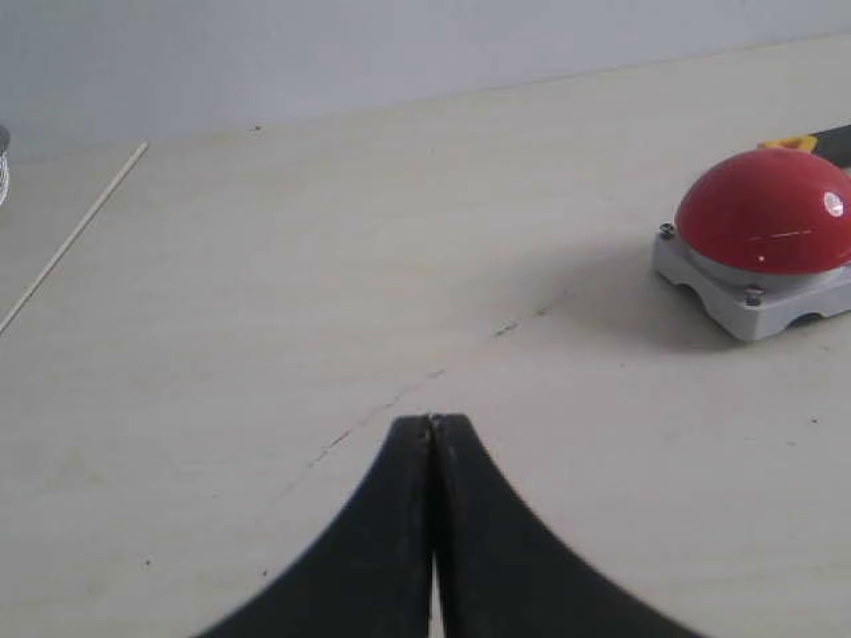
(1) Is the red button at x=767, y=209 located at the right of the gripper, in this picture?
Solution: Yes.
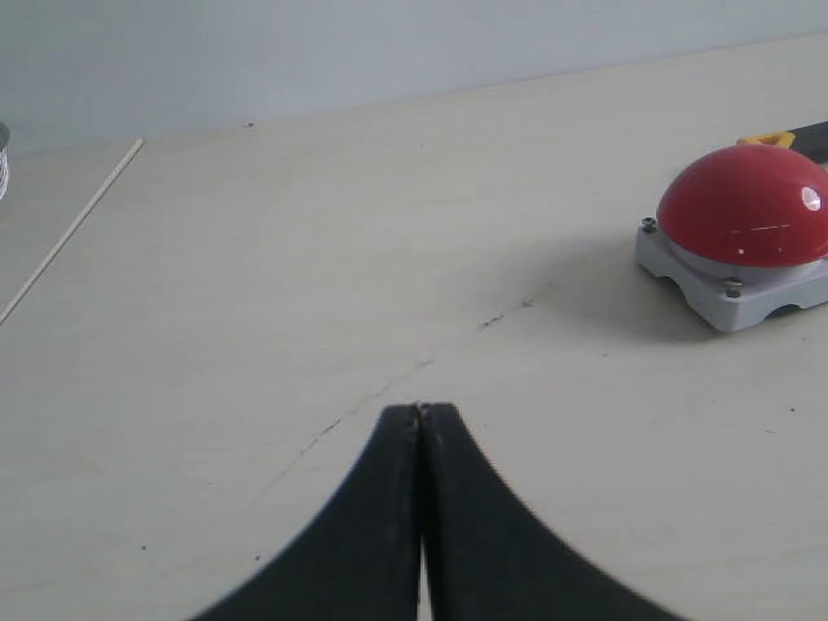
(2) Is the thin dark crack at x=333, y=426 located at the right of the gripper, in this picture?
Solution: No.
